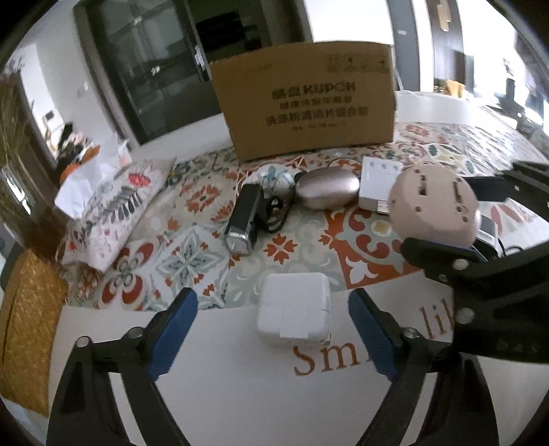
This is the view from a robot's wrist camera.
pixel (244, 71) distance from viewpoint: 0.187 m
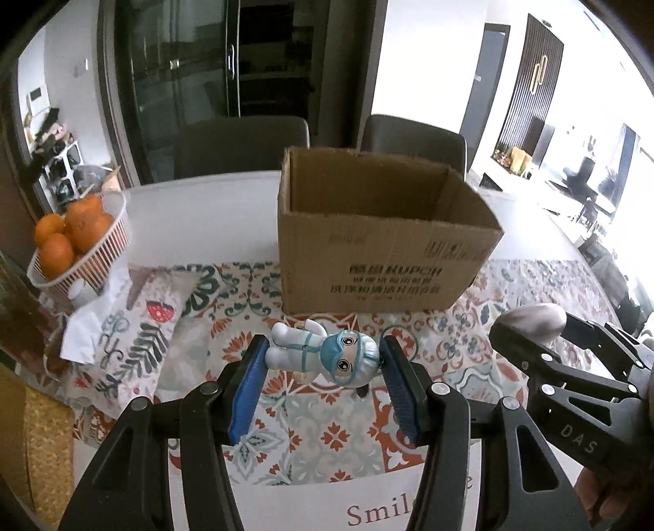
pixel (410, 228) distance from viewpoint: 0.211 m
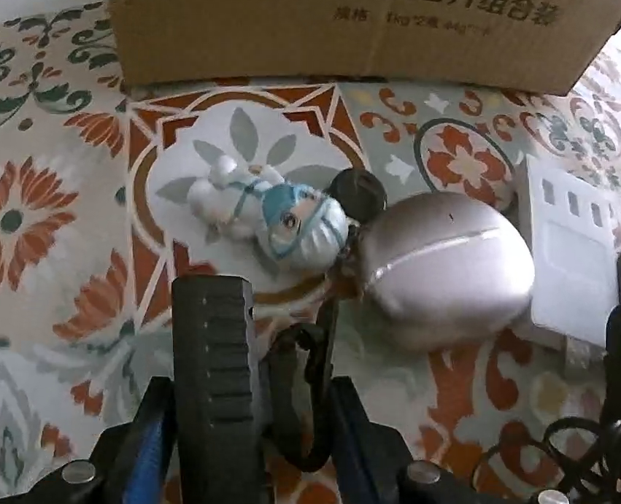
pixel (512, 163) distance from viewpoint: 0.191 m
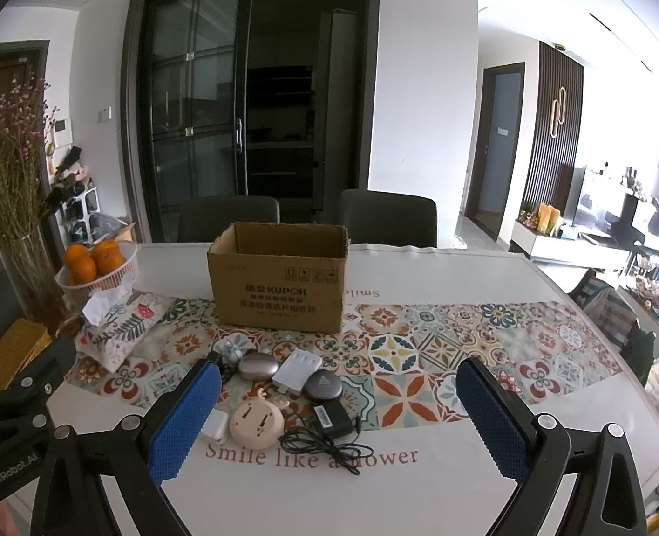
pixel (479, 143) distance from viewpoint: 3.253 m
